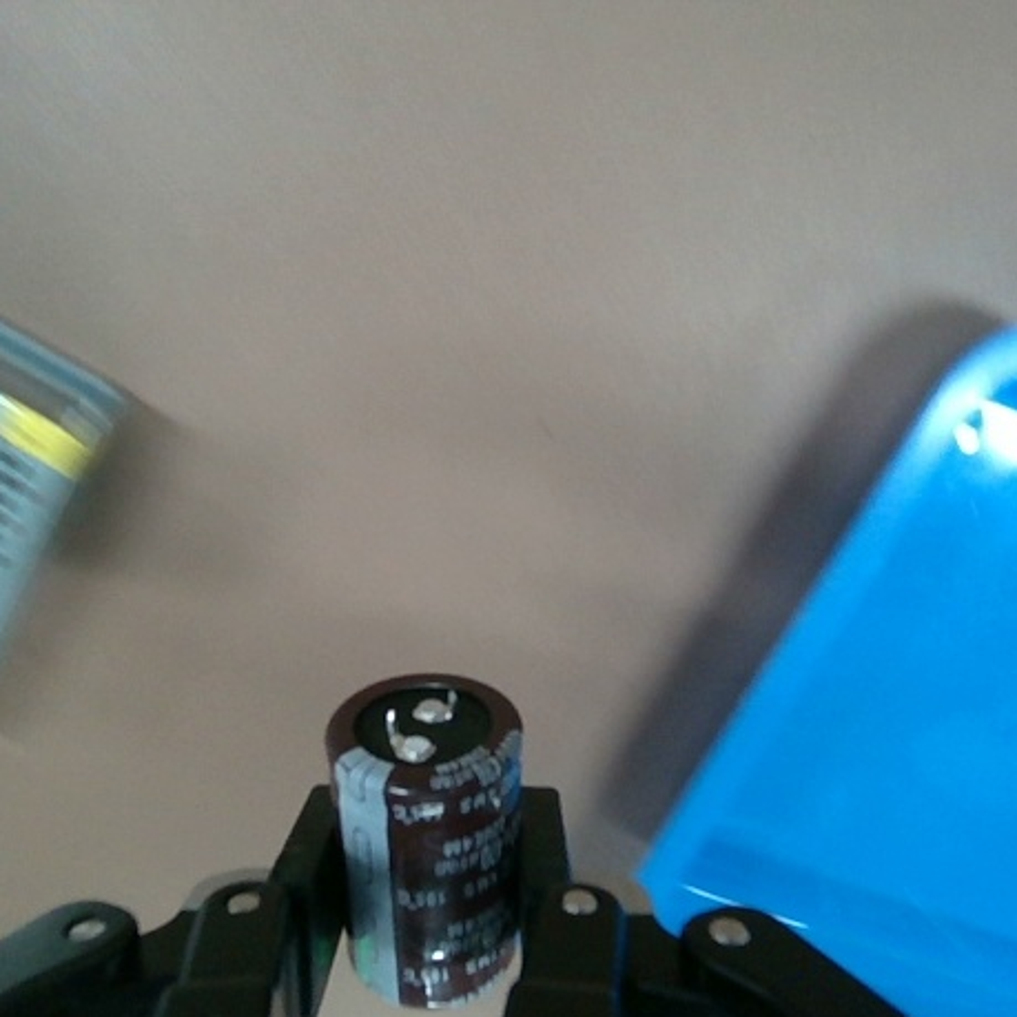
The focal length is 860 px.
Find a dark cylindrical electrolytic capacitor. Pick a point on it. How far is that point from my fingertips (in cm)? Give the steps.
Where the fingertips would meet: at (431, 865), depth ≈ 16.4 cm
Dark cylindrical electrolytic capacitor: at (422, 747), depth ≈ 13.5 cm
Ahead = object depth - fingertip depth = 13.5 - 16.4 = -2.9 cm
Right of the fingertips ≈ 0.0 cm
Down from the fingertips ≈ -3.0 cm
Distance = sqrt(ahead^2 + right^2 + down^2) = sqrt((-2.9)^2 + 0.0^2 + (-3.0)^2) = 4.2 cm
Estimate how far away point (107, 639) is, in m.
0.283
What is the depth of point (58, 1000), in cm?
10.0
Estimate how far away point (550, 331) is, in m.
0.263
